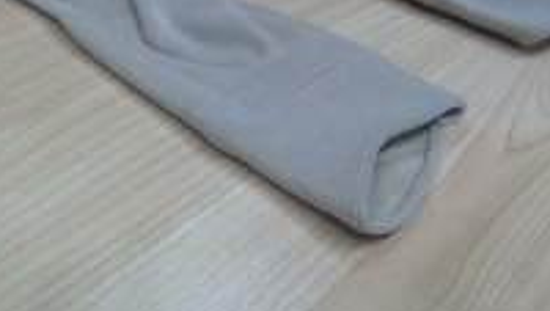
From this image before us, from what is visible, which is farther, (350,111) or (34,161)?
(350,111)

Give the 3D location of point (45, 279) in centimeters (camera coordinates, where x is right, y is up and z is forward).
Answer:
(-6.2, -3.3, 15.9)

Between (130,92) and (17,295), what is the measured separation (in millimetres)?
99

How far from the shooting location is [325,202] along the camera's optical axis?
0.187 metres

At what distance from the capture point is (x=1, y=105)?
0.216 meters

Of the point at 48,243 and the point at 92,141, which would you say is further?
the point at 92,141

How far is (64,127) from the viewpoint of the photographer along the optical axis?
20.9cm

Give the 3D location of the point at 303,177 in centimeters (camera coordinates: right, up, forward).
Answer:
(0.9, -0.7, 19.6)

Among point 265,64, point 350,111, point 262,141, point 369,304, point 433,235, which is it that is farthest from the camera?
point 265,64

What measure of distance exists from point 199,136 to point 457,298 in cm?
9.9

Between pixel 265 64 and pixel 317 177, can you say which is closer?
pixel 317 177

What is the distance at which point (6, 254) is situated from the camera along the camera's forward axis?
0.164 m

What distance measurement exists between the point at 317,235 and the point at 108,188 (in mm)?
67

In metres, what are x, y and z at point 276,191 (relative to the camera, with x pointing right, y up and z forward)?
(0.000, -0.011, 0.194)

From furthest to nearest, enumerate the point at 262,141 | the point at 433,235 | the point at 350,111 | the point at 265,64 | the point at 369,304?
the point at 265,64
the point at 350,111
the point at 262,141
the point at 433,235
the point at 369,304

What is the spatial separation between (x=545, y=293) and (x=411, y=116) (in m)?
0.077

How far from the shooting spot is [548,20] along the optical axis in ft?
0.929

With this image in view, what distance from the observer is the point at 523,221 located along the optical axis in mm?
193

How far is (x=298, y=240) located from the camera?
0.588 feet

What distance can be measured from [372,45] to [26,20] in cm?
16.3

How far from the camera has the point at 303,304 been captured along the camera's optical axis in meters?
0.162

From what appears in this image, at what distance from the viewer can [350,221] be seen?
0.597 feet

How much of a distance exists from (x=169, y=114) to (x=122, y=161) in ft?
0.103
